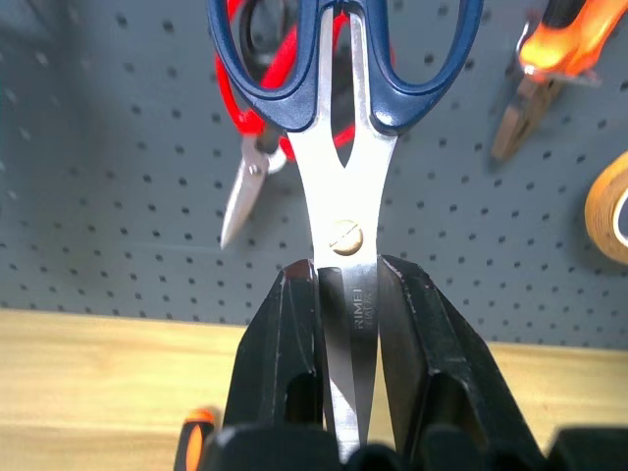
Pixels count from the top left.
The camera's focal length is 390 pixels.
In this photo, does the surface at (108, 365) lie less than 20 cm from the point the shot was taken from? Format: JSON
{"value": false}
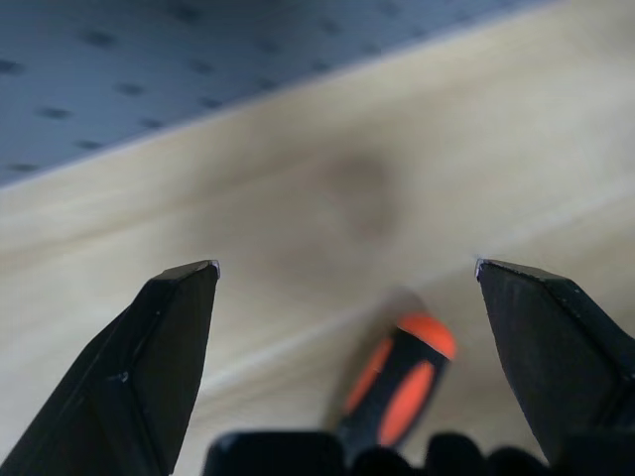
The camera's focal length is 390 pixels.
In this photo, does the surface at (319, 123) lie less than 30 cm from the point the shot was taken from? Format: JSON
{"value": true}
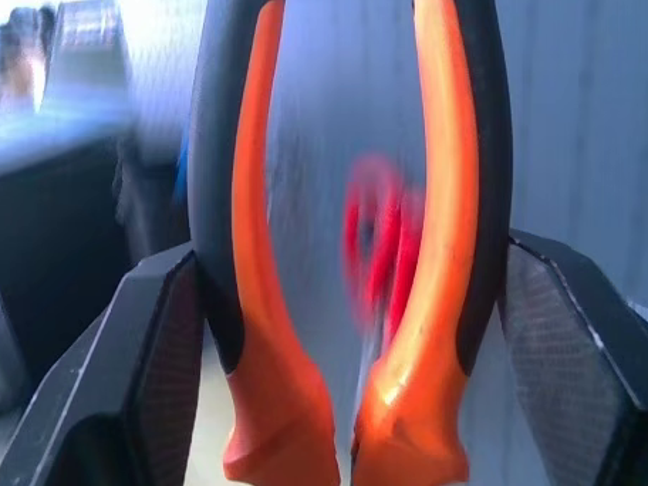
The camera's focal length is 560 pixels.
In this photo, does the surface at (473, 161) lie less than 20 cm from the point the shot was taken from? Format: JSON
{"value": true}
